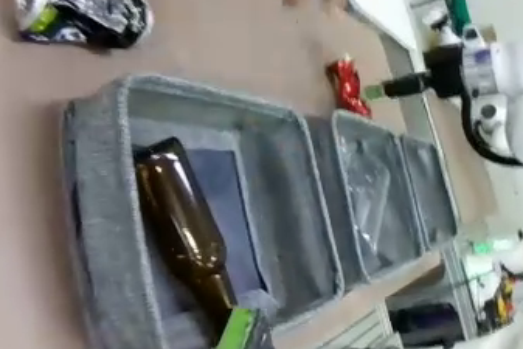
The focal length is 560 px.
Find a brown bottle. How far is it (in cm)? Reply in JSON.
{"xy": [179, 217], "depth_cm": 45.0}
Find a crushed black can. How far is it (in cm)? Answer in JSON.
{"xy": [62, 8], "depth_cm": 40.7}
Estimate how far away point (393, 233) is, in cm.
90.3
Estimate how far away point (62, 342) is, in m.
0.361
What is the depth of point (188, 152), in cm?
55.6
